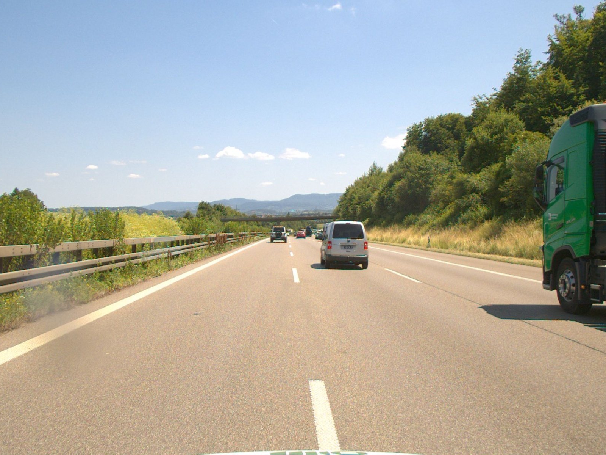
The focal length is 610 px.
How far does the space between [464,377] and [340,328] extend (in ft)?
11.1

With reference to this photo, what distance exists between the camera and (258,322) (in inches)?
397

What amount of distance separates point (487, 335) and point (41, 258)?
343 inches

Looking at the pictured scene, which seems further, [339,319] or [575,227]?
[575,227]

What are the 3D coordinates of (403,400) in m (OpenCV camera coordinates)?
(0.90, 1.48, 5.53)

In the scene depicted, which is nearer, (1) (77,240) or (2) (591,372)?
(2) (591,372)

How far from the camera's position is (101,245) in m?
15.4

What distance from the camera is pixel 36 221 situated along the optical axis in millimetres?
11616

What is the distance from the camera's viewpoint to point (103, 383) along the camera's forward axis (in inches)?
234

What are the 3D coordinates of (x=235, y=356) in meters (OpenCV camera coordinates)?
(-0.81, 1.46, 7.24)

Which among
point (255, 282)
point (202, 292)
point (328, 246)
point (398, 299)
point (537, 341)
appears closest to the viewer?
point (537, 341)

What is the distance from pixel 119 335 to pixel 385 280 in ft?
36.8

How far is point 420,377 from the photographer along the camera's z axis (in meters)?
6.42

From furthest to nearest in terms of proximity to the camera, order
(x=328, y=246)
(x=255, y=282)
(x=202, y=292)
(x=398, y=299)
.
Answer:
1. (x=328, y=246)
2. (x=255, y=282)
3. (x=202, y=292)
4. (x=398, y=299)

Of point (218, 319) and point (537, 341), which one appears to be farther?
point (218, 319)

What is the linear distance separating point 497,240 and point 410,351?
113ft

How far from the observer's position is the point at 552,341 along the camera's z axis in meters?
8.65

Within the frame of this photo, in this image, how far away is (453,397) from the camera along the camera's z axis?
18.8ft

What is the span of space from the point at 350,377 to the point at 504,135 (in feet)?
170

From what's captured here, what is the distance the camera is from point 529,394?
583cm

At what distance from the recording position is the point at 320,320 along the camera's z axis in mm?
10290

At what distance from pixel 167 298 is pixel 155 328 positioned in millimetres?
4036

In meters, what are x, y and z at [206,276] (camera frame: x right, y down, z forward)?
(-3.07, 1.47, 19.38)
